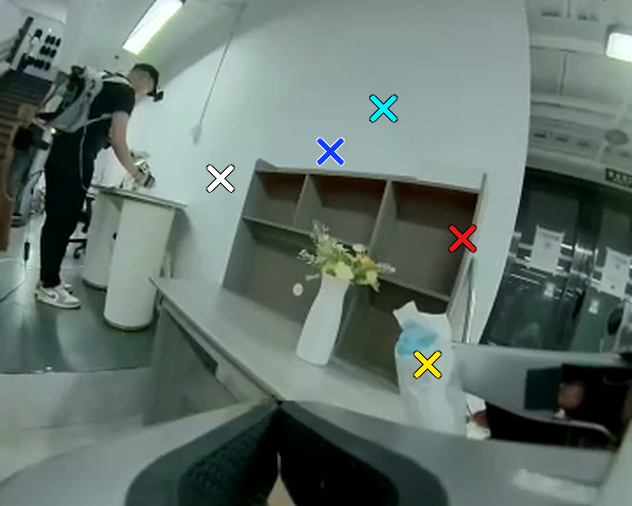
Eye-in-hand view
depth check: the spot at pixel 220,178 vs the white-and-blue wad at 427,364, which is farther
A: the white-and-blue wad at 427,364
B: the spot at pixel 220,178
B
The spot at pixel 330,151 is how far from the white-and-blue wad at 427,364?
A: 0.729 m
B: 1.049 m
B
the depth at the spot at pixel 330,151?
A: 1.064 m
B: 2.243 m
A
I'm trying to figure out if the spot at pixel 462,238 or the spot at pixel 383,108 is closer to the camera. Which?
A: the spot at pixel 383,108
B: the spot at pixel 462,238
B
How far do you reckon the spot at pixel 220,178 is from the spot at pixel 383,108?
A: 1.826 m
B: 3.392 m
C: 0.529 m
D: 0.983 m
D
